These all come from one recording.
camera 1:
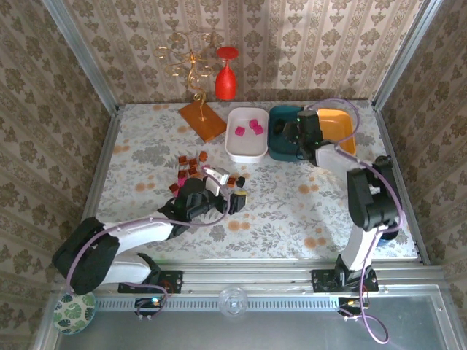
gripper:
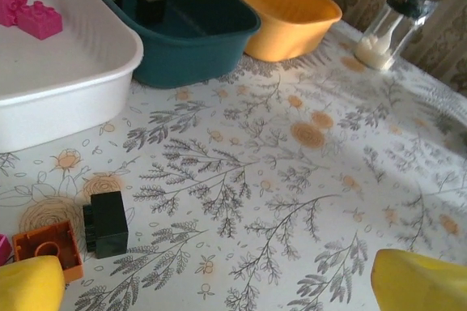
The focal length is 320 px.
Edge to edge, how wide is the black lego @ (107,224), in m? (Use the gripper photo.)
0.026m
